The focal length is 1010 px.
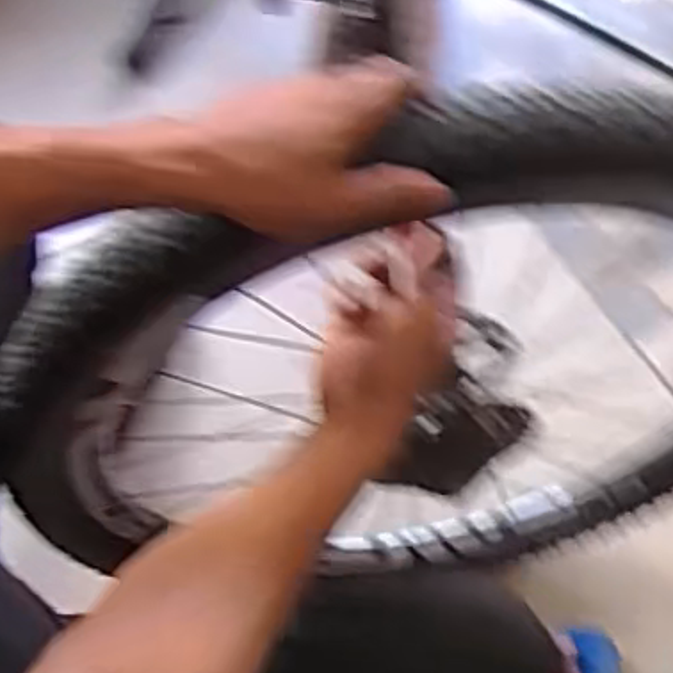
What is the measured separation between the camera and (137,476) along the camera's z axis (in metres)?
0.807

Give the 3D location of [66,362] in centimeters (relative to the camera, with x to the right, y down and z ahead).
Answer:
(-16.8, 1.6, 63.4)

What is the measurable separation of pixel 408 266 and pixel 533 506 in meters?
0.483

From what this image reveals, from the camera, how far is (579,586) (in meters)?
1.053

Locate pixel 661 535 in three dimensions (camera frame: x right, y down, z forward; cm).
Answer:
(35.2, 21.5, 108.6)

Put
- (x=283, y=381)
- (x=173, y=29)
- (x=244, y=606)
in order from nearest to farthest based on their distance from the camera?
(x=244, y=606), (x=283, y=381), (x=173, y=29)

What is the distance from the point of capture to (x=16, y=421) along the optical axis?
26.79 inches

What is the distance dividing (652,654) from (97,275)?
0.755 meters

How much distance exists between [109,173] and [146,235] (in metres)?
0.087

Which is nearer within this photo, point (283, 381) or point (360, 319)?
point (360, 319)

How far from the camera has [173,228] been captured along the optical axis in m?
0.567

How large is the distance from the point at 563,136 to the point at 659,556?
0.673 m

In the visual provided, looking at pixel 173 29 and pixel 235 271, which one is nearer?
pixel 235 271

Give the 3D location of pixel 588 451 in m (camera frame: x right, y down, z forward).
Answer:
(0.236, 0.108, 0.943)

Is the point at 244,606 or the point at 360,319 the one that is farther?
the point at 360,319

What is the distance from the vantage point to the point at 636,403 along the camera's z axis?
0.868 meters

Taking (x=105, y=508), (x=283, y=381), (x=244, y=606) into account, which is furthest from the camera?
(x=105, y=508)

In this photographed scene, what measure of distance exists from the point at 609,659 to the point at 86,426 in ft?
2.011

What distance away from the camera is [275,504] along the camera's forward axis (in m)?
0.551

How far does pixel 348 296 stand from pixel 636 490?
0.504m

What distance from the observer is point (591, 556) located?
3.478 ft

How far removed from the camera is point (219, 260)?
583 mm

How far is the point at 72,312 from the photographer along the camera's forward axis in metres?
0.606
